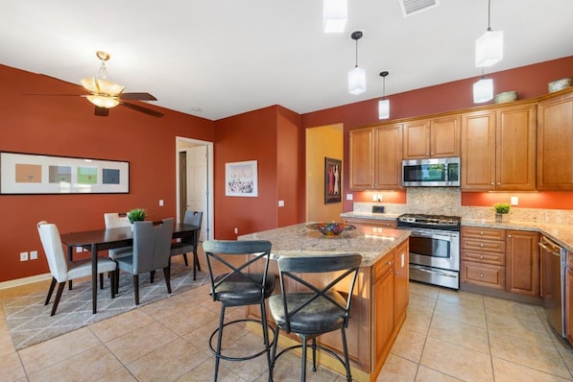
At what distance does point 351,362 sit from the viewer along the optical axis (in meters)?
1.69

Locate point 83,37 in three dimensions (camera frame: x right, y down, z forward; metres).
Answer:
(-2.11, -1.60, 2.60)

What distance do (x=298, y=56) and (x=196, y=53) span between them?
121 centimetres

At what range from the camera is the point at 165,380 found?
1734mm

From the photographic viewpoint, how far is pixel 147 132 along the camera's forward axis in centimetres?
458

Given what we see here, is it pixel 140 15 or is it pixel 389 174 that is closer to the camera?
pixel 140 15

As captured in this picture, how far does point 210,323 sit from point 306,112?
163 inches

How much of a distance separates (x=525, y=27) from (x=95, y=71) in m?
5.00

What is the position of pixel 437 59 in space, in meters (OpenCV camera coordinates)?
(1.84, -1.60, 2.93)

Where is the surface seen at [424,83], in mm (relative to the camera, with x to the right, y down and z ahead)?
(2084, -1611, 3631)

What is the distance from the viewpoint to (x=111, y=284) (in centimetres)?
298

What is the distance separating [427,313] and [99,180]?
4.94 metres

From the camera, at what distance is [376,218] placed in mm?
3654

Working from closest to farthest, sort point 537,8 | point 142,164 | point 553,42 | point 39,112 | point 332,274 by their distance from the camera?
1. point 332,274
2. point 537,8
3. point 553,42
4. point 39,112
5. point 142,164

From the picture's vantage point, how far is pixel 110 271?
292cm

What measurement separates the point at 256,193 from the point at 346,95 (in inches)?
97.1

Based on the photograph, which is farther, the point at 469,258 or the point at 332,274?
the point at 469,258

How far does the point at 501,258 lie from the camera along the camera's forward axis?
284cm

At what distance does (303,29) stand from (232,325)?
9.76ft

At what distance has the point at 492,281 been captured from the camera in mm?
2891

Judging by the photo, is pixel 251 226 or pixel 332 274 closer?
pixel 332 274

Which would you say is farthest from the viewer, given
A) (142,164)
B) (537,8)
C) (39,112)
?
(142,164)

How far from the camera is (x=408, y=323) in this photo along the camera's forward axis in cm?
238
